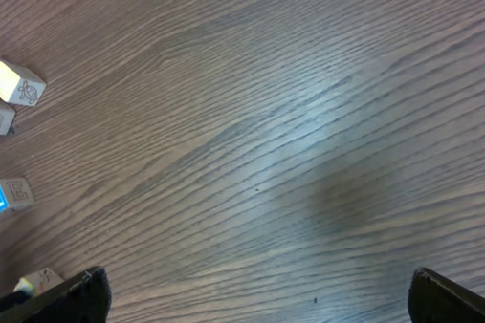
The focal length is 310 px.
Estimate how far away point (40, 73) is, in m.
0.33
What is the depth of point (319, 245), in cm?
27.3
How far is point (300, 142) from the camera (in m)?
0.27
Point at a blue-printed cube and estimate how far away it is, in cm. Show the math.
Position in the image: (6, 194)
Edges: (1, 180), (9, 208)
Size in the image = √((9 - 1)² + (208 - 180)²) = 29 px
Real size ≈ 3.0 cm
Distance from the camera = focal length × real size / size in the image = 310 × 3.0 / 29 = 32.1 cm
